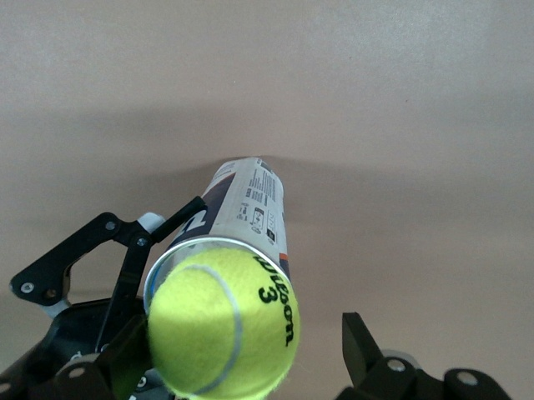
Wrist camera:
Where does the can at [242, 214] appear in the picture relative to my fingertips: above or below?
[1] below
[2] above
[2]
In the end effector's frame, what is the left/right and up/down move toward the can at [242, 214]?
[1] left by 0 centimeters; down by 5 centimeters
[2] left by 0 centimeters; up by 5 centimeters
[2]
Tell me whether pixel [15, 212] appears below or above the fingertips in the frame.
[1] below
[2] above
[2]
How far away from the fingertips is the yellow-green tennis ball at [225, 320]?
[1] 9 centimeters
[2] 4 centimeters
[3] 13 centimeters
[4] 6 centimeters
[2]
